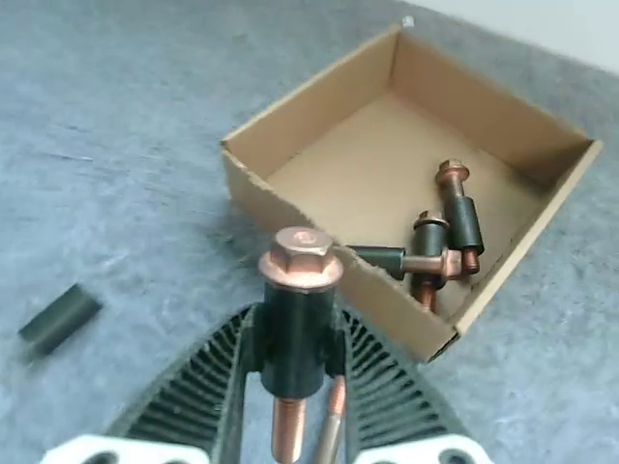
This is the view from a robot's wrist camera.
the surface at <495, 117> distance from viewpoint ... 28.3 centimetres
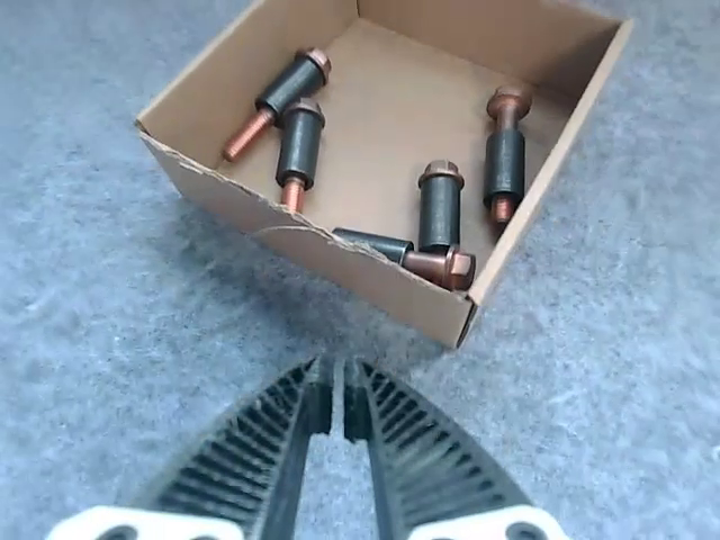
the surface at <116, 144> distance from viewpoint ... 26.3 centimetres
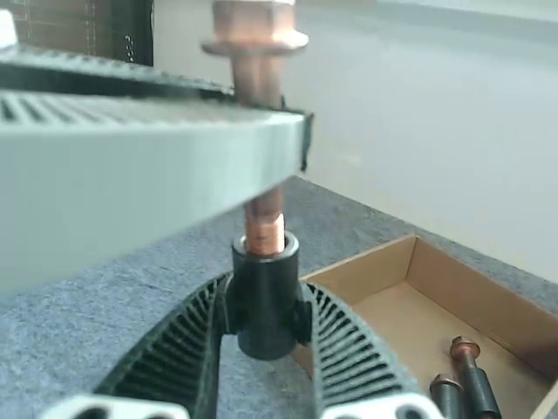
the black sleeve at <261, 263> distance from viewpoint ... 10.3 centimetres
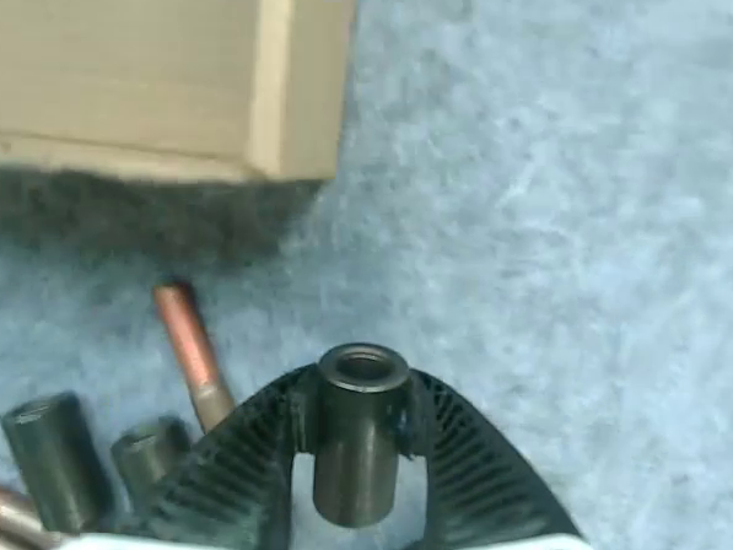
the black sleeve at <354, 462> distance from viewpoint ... 11.2 centimetres
